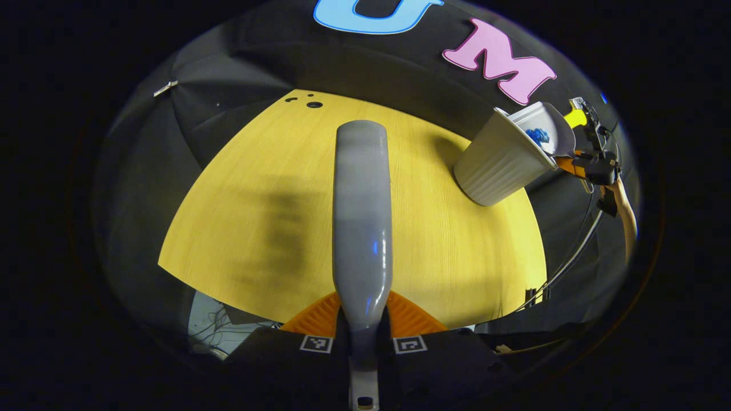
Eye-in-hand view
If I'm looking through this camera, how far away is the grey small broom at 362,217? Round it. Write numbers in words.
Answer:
Eleven centimetres
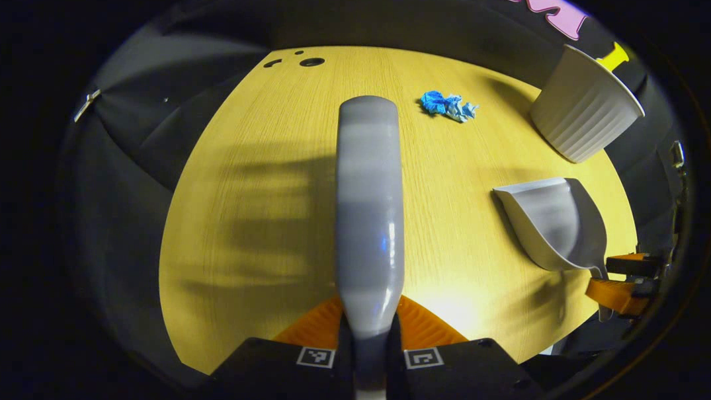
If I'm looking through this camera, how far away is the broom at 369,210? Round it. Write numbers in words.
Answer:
Ten centimetres
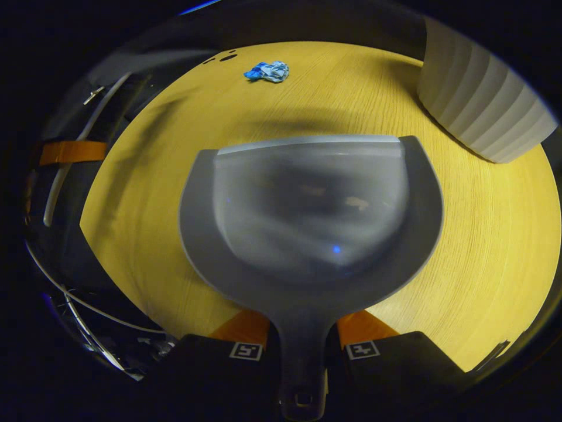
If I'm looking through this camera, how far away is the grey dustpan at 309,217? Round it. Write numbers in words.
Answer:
Fourteen centimetres
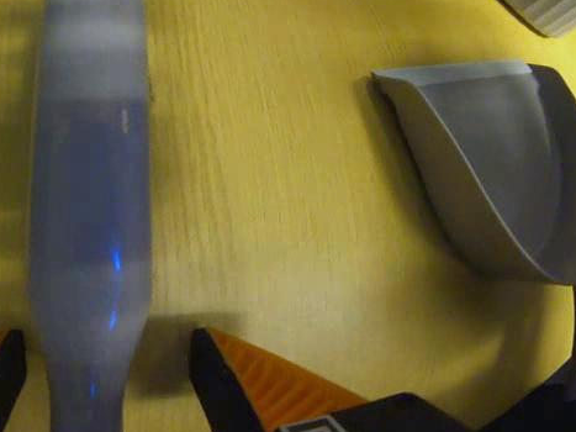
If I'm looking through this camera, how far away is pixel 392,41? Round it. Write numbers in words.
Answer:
Twenty-three centimetres
